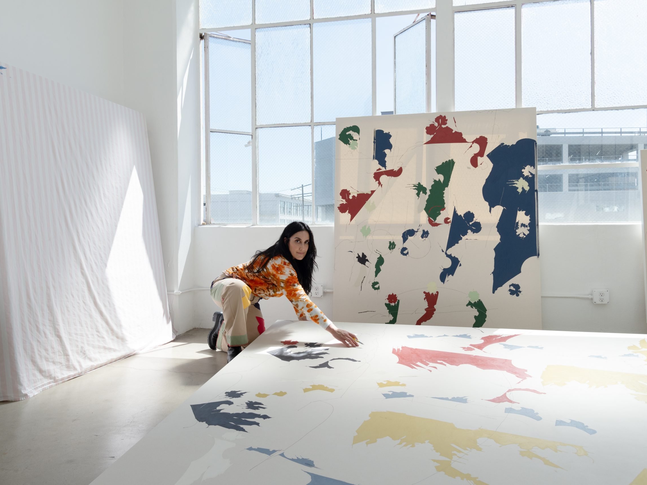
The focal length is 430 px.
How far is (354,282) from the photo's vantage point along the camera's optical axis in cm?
328

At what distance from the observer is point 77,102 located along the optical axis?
2.92 meters

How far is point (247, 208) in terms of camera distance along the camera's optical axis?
155 inches

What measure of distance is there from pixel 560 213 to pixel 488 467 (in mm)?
2729

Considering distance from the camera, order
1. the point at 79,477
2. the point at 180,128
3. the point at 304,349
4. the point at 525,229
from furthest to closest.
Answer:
the point at 180,128
the point at 525,229
the point at 304,349
the point at 79,477

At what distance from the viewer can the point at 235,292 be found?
101 inches

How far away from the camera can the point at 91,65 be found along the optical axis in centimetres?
341

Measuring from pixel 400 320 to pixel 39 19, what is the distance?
330 cm

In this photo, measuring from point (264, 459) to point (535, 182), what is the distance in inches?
107

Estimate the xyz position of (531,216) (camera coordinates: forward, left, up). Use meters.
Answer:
(3.07, -1.49, 0.19)

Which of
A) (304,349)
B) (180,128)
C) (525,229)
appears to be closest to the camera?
(304,349)

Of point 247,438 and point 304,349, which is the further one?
point 304,349

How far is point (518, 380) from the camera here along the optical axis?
5.66 feet

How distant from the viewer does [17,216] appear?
243 centimetres

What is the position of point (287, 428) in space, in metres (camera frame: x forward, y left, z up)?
(1.35, 0.11, -0.59)

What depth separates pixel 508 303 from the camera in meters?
3.06

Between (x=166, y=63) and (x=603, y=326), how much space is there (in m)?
4.07

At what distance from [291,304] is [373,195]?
3.64 ft

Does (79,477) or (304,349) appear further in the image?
(304,349)

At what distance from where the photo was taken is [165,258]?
145 inches

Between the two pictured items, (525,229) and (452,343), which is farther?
(525,229)

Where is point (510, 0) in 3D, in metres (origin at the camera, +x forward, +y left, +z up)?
(3.37, -1.47, 1.90)

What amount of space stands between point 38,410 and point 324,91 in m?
3.06
